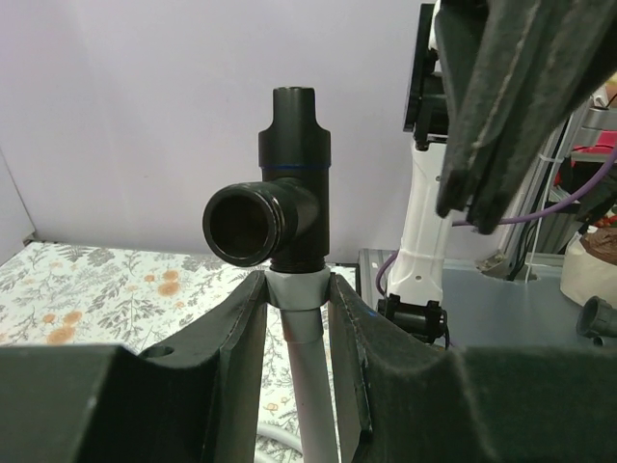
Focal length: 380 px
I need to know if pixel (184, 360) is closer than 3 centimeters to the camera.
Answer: nope
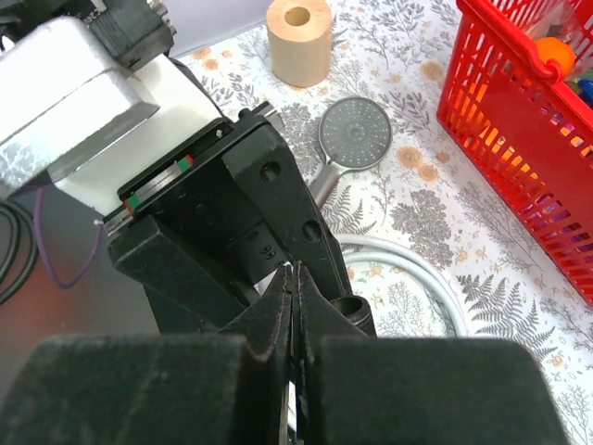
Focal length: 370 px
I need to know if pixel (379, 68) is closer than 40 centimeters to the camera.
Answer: nope
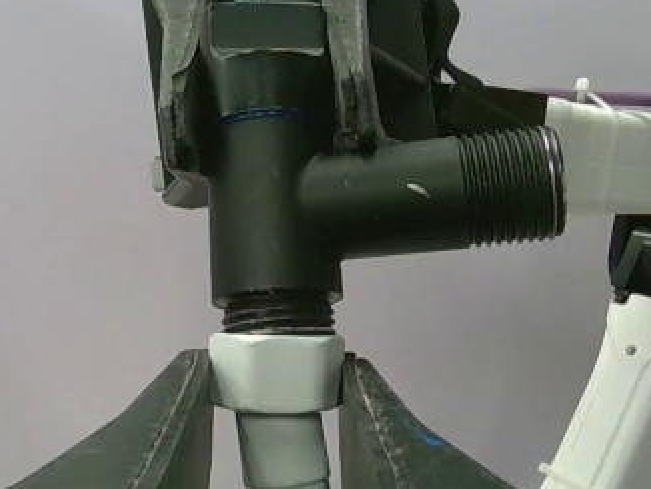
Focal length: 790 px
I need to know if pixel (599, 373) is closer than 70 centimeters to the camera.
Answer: yep
